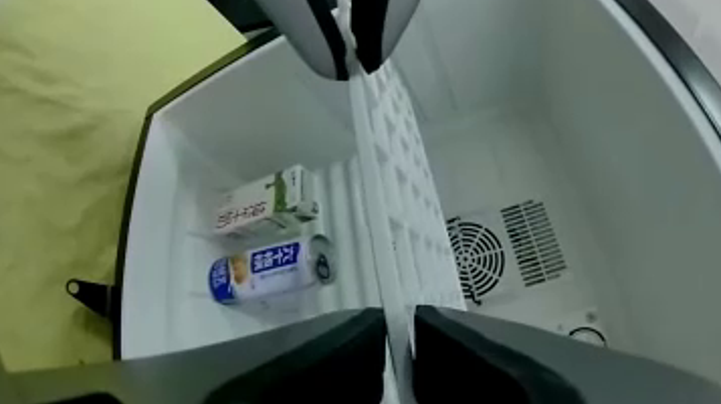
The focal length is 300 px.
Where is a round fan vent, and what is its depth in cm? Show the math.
Position in the image: (493, 249)
Endpoints: (471, 220), (488, 291)
Size in pixels = √((488 - 471)² + (291 - 220)²) = 73 px
Physical size ≈ 7.7 cm
Distance = focal length × physical size / size in pixels = 300 × 7.7 / 73 = 31.6 cm
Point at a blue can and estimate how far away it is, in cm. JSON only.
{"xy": [257, 275], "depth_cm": 26.2}
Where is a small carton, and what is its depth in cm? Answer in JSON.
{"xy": [267, 205], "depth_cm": 29.8}
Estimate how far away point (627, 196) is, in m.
0.200
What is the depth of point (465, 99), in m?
0.357
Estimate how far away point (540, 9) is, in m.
0.240
